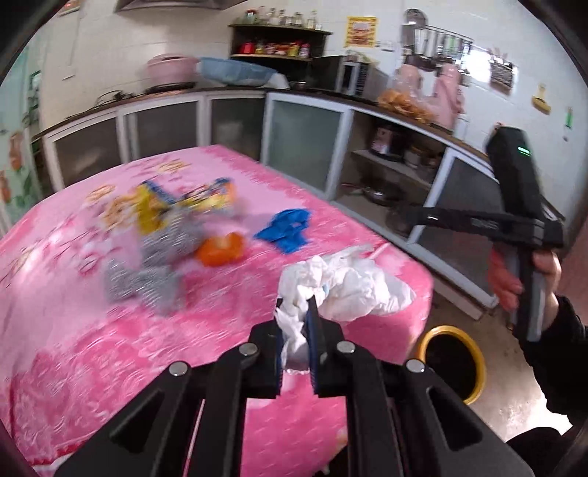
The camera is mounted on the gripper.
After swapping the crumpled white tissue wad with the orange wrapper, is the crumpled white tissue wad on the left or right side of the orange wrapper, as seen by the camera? left
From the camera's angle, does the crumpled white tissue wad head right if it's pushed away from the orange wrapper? yes
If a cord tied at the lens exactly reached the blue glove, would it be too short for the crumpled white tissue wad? no
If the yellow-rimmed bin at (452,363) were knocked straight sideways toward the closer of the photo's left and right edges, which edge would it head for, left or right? right
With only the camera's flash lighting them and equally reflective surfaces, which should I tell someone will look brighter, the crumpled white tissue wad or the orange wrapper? the crumpled white tissue wad
